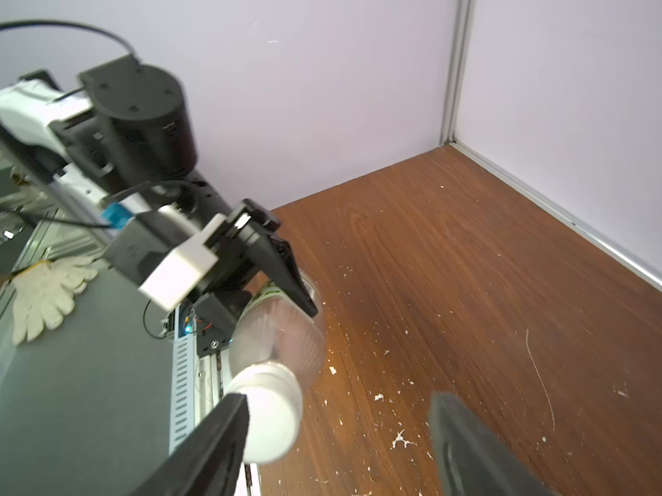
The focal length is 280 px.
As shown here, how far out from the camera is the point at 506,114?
0.654m

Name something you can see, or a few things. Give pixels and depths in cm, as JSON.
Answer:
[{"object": "bottle cap", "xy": [273, 425], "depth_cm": 12.9}]

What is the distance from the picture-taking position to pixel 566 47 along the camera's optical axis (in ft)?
1.626

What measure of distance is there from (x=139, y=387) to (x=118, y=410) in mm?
41

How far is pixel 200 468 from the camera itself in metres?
0.064

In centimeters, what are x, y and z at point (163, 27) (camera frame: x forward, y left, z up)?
(48.8, 29.7, 36.4)

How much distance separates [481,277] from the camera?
54.5 cm

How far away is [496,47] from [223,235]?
0.723m

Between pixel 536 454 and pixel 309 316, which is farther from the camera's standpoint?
pixel 536 454

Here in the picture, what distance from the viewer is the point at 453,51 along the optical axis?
0.722 metres

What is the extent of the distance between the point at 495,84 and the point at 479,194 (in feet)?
0.781

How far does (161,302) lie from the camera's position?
0.518 ft

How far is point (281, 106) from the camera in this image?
2.130ft

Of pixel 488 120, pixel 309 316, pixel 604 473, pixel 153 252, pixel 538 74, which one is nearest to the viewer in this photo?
pixel 153 252

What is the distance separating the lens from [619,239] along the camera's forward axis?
1.705 ft

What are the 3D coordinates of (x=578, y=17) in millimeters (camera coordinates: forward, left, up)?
(465, -406, 356)

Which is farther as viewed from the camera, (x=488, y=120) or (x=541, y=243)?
(x=488, y=120)

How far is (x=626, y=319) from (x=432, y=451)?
0.379 meters
